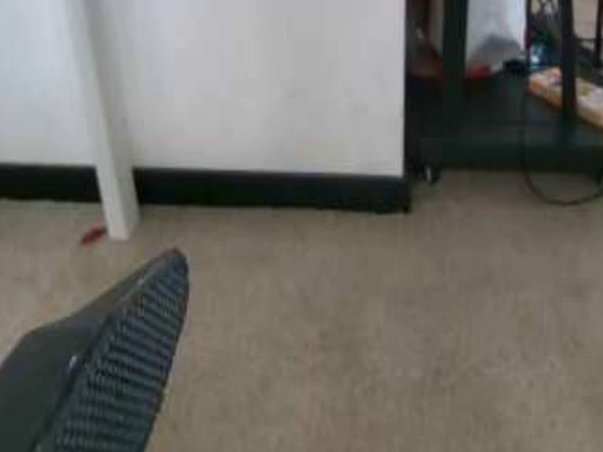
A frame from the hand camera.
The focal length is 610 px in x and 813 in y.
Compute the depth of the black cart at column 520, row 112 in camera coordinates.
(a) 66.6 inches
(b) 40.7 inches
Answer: b
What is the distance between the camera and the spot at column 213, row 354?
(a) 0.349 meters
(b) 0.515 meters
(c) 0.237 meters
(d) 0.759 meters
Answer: d
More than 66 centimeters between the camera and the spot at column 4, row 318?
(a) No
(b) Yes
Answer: b
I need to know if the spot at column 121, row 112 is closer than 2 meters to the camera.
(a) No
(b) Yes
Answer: b
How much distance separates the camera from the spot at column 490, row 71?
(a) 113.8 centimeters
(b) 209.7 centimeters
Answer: a
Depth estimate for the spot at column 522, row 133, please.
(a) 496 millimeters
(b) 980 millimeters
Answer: b
